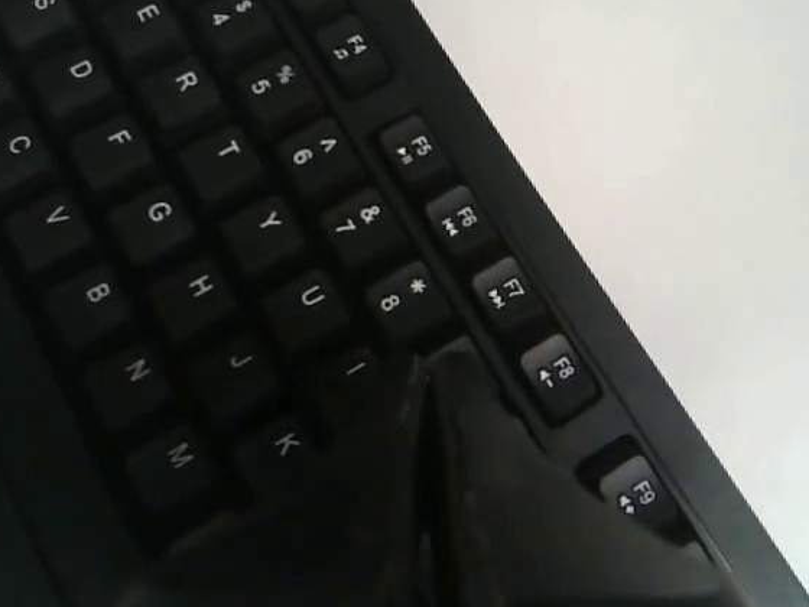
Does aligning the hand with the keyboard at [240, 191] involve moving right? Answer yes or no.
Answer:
no
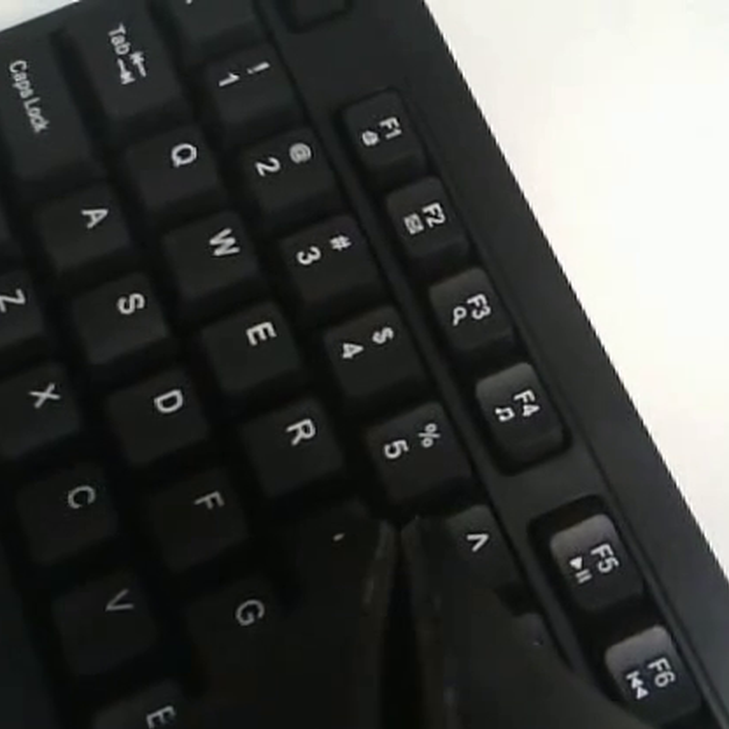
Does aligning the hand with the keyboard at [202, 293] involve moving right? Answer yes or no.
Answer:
no
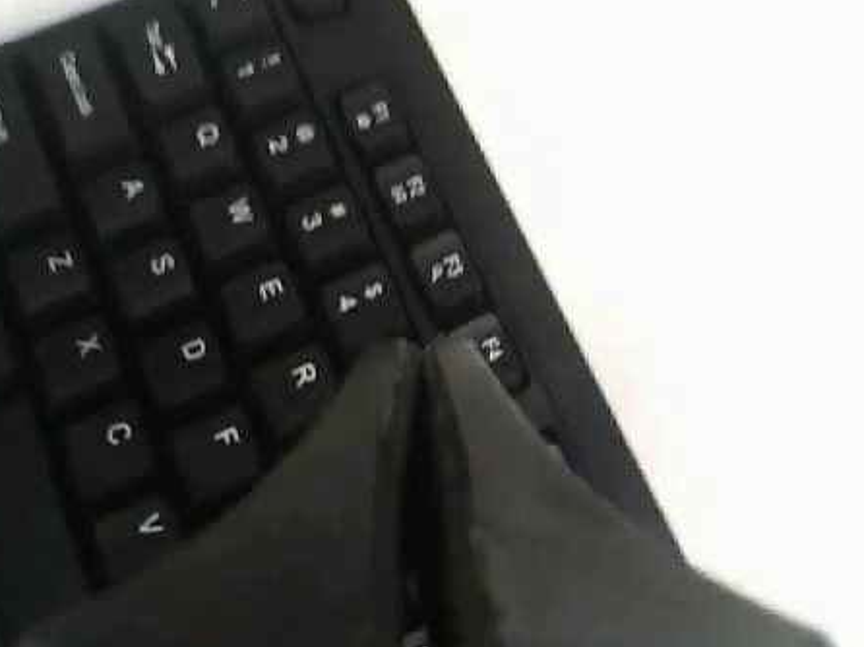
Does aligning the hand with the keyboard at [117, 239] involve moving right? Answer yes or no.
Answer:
no
